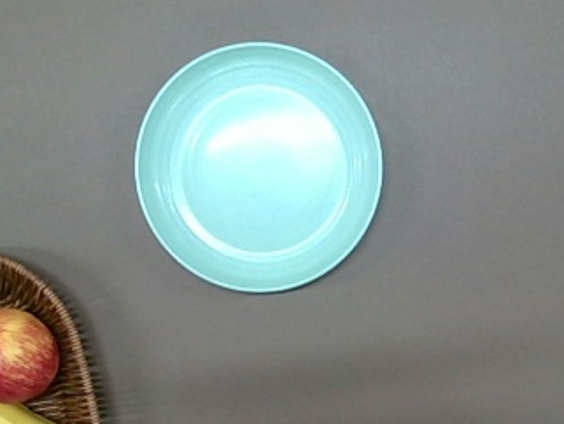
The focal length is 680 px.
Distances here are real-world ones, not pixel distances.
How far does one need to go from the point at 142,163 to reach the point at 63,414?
225mm

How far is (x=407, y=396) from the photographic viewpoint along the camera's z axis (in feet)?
1.861

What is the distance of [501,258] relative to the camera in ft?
1.840

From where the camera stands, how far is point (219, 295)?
57.9 cm

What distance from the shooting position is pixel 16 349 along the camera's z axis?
52.9cm

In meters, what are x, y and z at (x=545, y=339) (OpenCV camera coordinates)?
(0.225, 0.108, 0.558)

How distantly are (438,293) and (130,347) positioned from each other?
26.8cm

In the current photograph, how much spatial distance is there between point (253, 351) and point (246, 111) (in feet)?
0.660

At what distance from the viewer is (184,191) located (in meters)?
0.572

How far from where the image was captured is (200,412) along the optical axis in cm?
58.1

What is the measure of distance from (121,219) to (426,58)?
287 mm

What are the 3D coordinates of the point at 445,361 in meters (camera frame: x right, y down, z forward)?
(0.140, 0.128, 0.564)

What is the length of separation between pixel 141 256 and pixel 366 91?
0.768ft

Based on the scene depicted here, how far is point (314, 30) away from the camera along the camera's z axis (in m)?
0.572

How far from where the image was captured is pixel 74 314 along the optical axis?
1.933 ft

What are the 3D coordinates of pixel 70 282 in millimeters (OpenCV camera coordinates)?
(-180, 62, 590)

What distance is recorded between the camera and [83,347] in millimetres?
566

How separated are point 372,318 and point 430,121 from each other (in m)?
0.170
